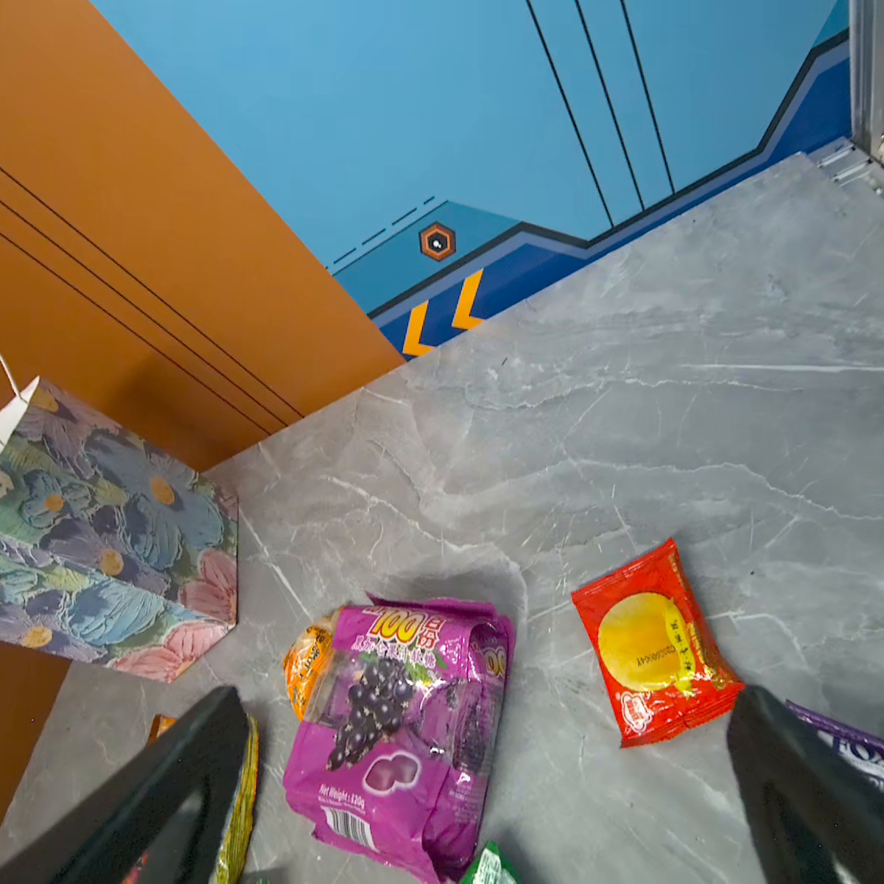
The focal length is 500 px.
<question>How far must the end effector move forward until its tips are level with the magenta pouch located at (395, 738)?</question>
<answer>~0.155 m</answer>
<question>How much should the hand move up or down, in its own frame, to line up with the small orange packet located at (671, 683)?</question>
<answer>0.179 m down</answer>
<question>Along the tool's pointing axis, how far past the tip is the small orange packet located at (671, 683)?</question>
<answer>~0.149 m</answer>
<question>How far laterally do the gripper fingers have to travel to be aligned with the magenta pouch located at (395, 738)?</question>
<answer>0.064 m to the left</answer>
